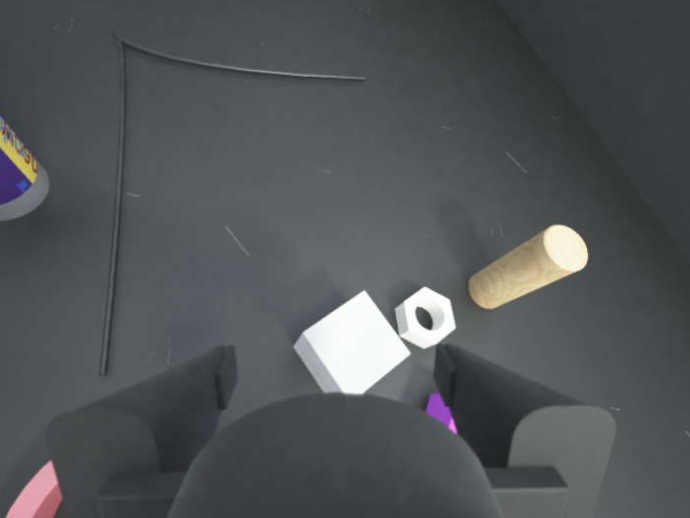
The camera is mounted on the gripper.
(1) For this image, determine the depth of the nut located at <437, 313>. Use inches. A rough figure will do. Reply in plain English.
Solution: About 10 inches.
(2) Tell me the distance from the viewpoint to the cylinder located at <529, 266>. Use inches. A rough figure will do. Reply in plain English.
Solution: About 8 inches.
(3) Is it the spot at <65, 36> or the cube located at <350, 348> that's closer to the camera? Reply in plain English.
Solution: The cube located at <350, 348>, I think.
(4) Which object lies further away from the lens, the spot at <360, 232> or the spot at <485, 128>? Reply in plain English.
Solution: Looks like the spot at <485, 128>.
(5) Judge whether the spot at <160, 164> lies more than 20 inches away from the camera. Yes or no?
Solution: No
